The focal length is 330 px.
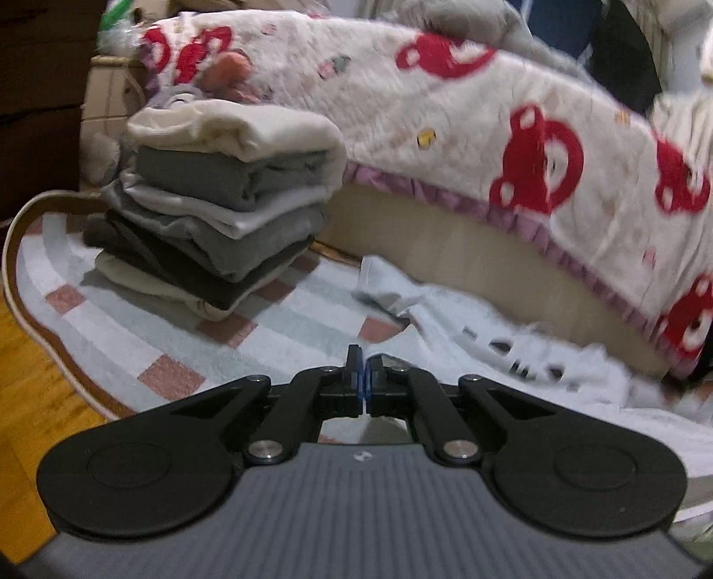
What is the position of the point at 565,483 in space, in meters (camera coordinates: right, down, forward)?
(0.038, 0.038, 0.044)

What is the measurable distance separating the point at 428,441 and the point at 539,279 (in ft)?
2.386

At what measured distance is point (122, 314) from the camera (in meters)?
0.383

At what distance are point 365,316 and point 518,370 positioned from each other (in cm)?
29.2

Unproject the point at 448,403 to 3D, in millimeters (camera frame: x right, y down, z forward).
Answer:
(23, 34, 81)

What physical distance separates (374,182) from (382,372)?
618 mm

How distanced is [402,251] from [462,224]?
151 mm

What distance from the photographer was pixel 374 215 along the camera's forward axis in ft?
2.446

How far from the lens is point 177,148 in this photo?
0.352m

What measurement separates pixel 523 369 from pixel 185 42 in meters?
1.214

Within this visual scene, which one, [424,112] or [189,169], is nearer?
[189,169]

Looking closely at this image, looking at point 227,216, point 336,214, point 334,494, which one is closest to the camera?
point 334,494

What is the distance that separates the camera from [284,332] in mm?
478

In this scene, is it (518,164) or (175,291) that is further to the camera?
(518,164)

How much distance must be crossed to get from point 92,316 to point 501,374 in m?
0.644

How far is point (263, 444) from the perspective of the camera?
0.202 feet

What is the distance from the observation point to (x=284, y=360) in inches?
16.72

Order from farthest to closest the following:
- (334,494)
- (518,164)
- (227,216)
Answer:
(518,164)
(227,216)
(334,494)

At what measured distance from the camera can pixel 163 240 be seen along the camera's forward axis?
1.291 ft

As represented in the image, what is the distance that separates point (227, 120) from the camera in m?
0.319

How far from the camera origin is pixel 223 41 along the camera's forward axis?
2.345ft

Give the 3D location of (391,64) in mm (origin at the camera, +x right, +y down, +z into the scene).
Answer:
(72, -474, 634)
